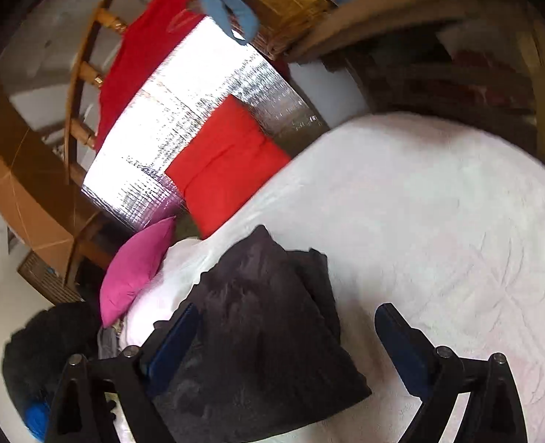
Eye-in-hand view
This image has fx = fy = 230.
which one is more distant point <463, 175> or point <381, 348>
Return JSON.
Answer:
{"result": "point <463, 175>"}
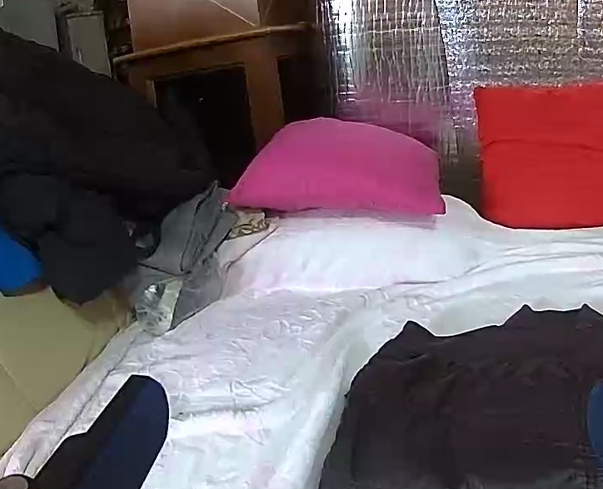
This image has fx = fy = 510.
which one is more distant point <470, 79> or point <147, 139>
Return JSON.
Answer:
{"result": "point <470, 79>"}
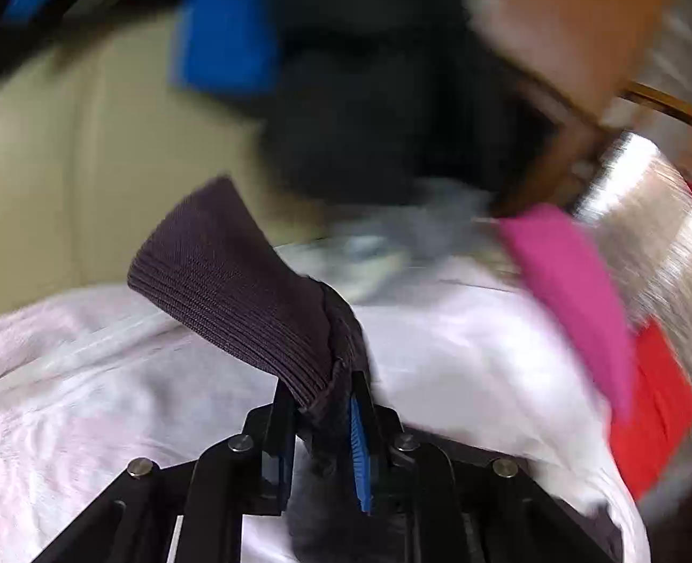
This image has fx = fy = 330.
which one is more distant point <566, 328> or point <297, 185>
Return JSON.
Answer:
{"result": "point <566, 328>"}
